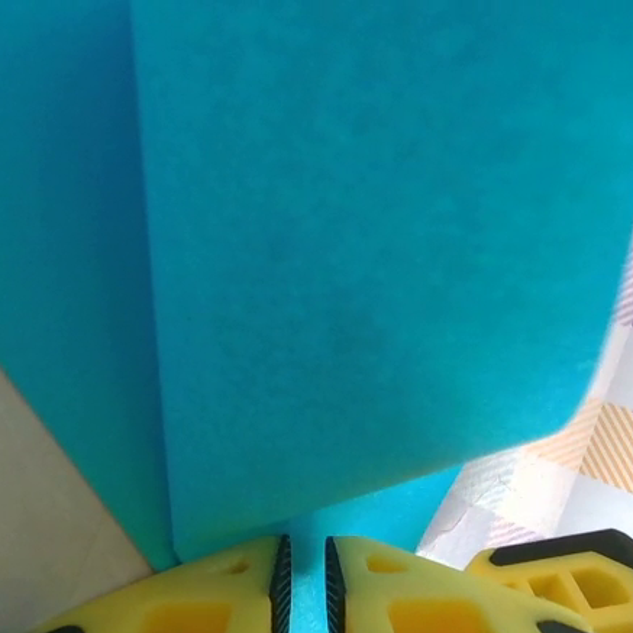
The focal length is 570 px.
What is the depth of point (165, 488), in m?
0.073
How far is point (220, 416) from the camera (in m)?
0.068
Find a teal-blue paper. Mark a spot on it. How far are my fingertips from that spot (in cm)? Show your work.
Where the fingertips would meet: pixel (306, 564), depth ≈ 9.3 cm
Teal-blue paper: pixel (394, 187), depth ≈ 5.7 cm
Ahead = object depth − fingertip depth = 5.7 − 9.3 = -3.6 cm
Right of the fingertips ≈ 0.9 cm
Down from the fingertips ≈ -5.1 cm
Straight-line distance = √(ahead² + right² + down²) = √((-3.6)² + 0.9² + (-5.1)²) = 6.3 cm
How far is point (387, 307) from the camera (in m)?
0.064
